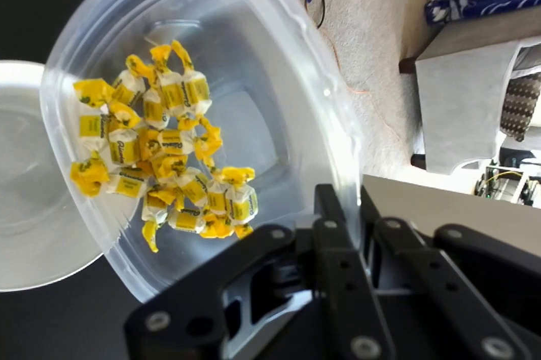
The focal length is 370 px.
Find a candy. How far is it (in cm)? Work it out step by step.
Position in the image: (186, 221)
Edges: (168, 216), (205, 223)
Size in the image = sqrt((205 - 168)^2 + (223 - 216)^2) = 38 px
True size ≈ 2.2 cm
Depth = focal length * true size / size in the image = 370 * 2.2 / 38 = 21.4 cm
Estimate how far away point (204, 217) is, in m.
0.204
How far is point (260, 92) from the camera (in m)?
0.220
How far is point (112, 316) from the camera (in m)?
0.429
